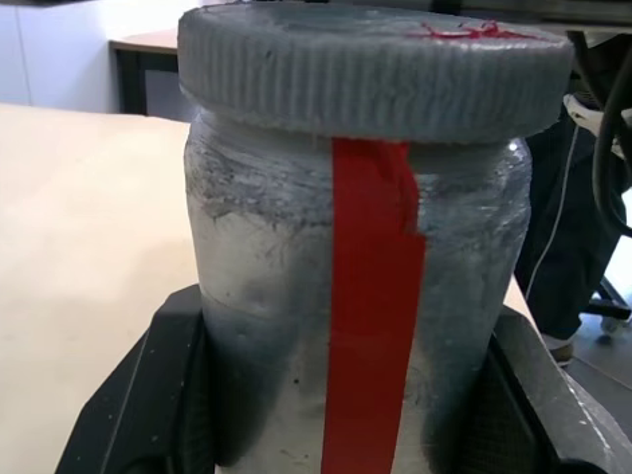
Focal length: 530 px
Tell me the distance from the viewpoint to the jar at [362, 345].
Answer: The depth is 6.2 centimetres.
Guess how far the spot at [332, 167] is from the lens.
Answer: The depth is 5.7 centimetres.
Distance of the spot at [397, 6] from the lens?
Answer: I'd estimate 10.5 centimetres.
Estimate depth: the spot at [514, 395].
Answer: Close to 6.5 centimetres.
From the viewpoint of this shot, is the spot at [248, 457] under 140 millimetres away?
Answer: Yes
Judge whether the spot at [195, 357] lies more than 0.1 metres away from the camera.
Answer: No
